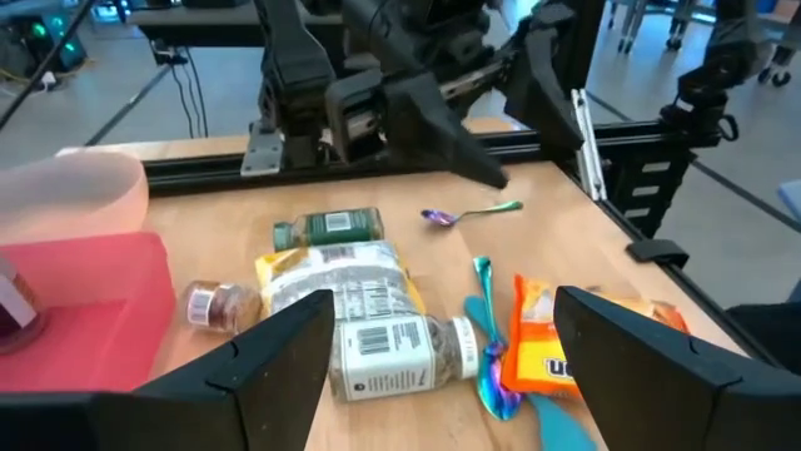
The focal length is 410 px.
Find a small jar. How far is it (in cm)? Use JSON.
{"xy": [223, 305], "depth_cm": 32.9}
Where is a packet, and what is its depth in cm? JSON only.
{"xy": [357, 269], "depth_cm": 34.3}
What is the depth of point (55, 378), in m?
0.31
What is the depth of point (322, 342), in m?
0.09
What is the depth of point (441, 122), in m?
0.23
